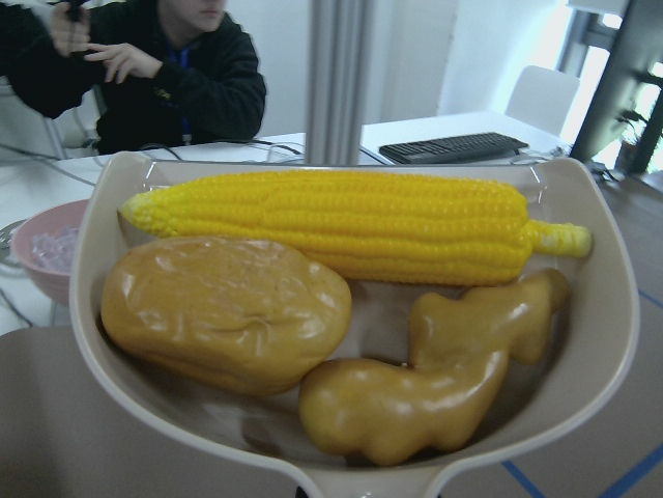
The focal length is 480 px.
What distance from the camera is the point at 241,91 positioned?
1241 millimetres

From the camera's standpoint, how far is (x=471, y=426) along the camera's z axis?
17.2cm

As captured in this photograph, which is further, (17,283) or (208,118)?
(208,118)

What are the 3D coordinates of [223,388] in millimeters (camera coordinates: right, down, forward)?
(-39, 50, 175)

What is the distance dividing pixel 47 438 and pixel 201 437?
0.321m

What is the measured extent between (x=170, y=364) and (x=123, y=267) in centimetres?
3.9

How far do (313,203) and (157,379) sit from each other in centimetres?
9.1

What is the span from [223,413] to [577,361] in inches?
5.65

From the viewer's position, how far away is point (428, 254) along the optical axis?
196mm

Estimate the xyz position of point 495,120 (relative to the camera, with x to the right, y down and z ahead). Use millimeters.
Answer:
(550, -440, 1621)

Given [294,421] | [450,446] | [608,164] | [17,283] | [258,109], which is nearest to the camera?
[450,446]

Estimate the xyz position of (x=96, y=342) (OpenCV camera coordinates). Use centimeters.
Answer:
(-8.2, 3.2, 16.9)

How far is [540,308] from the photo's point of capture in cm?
19.6

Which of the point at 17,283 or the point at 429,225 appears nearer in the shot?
the point at 429,225

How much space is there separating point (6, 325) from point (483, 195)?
0.669 meters

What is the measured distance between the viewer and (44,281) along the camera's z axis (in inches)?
21.57

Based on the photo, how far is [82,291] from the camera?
178 mm

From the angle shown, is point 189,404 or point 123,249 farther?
point 123,249

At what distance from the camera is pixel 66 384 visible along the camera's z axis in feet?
1.456

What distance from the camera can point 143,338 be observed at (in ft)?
0.537

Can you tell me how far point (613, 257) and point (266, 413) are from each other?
0.516 feet

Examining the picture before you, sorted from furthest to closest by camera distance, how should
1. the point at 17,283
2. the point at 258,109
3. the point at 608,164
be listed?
the point at 258,109 > the point at 608,164 > the point at 17,283

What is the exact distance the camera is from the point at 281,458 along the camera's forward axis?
18.7 centimetres
